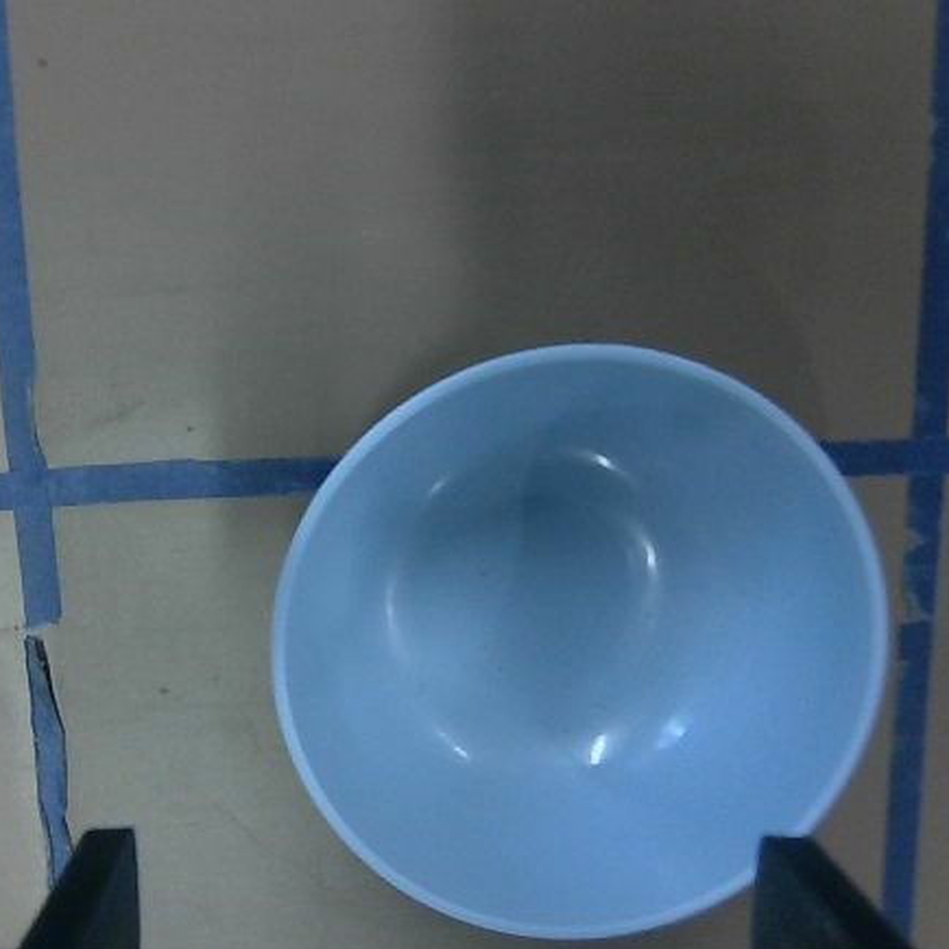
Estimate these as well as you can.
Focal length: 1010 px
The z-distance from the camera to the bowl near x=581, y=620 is 274 mm.
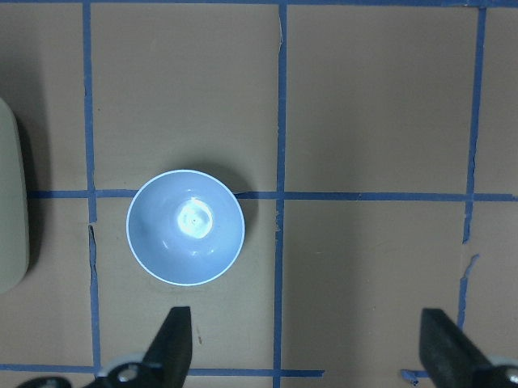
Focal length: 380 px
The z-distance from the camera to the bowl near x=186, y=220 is 486 mm.
